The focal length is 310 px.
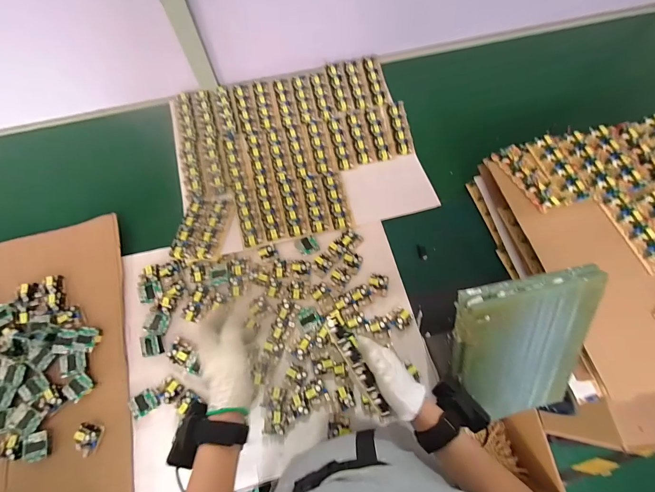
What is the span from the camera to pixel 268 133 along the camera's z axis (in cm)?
69.2

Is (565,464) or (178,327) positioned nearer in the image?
(178,327)

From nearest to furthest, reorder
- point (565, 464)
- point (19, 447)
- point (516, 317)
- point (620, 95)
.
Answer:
point (516, 317), point (19, 447), point (620, 95), point (565, 464)

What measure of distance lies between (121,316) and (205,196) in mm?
267

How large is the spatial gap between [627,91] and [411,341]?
1.151m

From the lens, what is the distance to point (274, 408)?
49.7 cm

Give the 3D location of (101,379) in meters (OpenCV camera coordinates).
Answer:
(-0.375, 0.222, 0.520)

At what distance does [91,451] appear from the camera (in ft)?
1.579

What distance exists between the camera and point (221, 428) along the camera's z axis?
35.7 cm

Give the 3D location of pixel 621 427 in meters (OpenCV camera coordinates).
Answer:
(0.683, 0.421, 0.726)

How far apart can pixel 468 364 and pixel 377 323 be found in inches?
6.54

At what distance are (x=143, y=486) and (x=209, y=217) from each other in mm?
440

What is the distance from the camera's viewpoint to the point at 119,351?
1.764 ft

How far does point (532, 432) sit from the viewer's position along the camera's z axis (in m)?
0.982

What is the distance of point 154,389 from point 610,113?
60.19 inches

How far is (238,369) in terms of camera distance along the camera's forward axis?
392 millimetres

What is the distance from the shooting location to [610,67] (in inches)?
40.05

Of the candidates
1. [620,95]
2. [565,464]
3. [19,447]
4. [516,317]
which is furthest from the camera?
[565,464]

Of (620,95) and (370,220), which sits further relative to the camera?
(620,95)

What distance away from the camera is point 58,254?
594 mm

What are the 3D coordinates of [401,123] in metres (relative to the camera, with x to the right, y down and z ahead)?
(0.166, -0.273, 0.701)

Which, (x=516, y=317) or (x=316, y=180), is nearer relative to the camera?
(x=516, y=317)

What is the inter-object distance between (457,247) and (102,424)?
677 mm
